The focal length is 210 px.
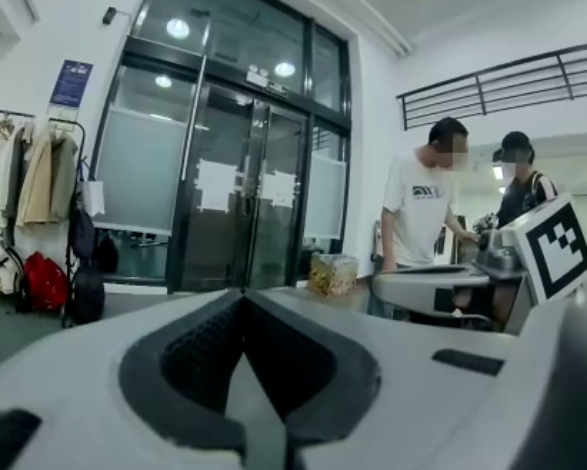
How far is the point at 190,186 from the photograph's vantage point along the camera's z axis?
2137 millimetres

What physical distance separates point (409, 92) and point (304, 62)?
94.19 inches

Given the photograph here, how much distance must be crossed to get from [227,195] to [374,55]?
4.280m

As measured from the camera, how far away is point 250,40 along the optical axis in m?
2.240

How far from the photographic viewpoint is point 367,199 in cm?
360.6

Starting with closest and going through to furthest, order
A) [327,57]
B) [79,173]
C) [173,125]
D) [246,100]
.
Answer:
[79,173] → [173,125] → [246,100] → [327,57]

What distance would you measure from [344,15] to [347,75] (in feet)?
4.007

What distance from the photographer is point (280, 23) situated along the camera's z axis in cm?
249.7

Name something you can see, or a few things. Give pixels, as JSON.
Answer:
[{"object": "coat rack", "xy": [27, 185]}]

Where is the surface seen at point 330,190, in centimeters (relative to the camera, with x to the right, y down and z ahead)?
(62.2, -70.7, 353.1)

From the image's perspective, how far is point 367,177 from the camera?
11.656 ft

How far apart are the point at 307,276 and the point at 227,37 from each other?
372.6 centimetres

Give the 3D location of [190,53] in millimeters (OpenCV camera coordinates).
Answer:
(-1117, -2089, 1704)

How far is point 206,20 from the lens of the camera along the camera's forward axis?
1.770m

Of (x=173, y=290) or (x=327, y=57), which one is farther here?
(x=327, y=57)

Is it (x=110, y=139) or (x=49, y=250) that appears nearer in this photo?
(x=49, y=250)

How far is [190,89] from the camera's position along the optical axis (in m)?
1.916

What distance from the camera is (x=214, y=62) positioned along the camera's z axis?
1.920m
